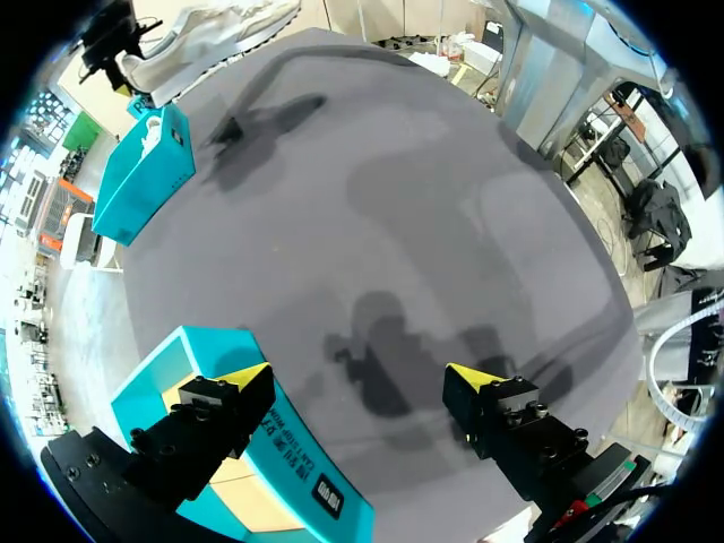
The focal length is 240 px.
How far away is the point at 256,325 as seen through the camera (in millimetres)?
334

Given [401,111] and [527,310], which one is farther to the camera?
[401,111]

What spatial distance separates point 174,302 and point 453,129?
63.8cm

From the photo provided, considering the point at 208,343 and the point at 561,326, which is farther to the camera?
the point at 561,326

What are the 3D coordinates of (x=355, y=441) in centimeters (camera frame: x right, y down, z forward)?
(-0.6, 23.4, 28.1)

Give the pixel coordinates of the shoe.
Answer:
(209, 33)

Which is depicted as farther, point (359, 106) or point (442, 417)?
point (359, 106)

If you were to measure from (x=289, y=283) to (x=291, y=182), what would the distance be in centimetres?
17.9

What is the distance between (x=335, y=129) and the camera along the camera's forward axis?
1.322 feet

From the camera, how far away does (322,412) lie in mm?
296

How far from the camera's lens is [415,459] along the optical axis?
0.870ft

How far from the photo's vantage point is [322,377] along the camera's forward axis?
0.31 meters

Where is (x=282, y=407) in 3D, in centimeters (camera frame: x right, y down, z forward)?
(-10.4, 17.5, 27.4)

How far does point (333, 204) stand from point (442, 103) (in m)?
0.34

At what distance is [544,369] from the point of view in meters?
0.27

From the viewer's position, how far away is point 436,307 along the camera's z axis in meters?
0.31

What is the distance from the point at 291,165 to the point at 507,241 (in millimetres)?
392

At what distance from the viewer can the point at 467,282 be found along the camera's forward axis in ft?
1.03
